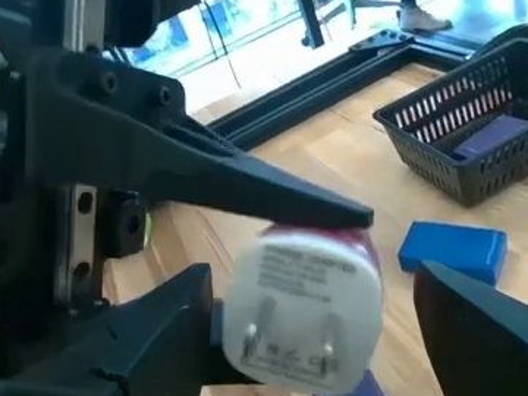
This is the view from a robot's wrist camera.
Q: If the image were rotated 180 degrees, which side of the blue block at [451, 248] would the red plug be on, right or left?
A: Right.
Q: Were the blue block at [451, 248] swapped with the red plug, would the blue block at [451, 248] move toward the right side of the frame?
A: No.
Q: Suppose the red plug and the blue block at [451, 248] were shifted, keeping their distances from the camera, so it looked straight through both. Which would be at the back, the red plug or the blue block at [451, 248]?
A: The blue block.
